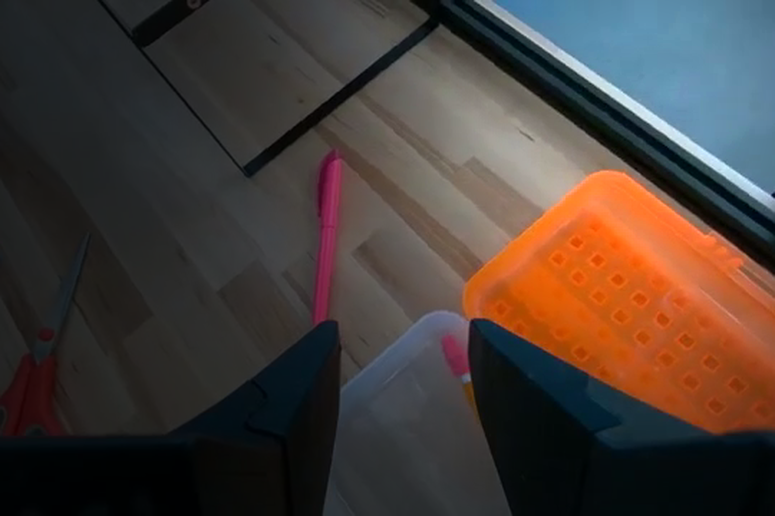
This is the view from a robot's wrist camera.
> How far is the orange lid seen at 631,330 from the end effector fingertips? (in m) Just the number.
0.237
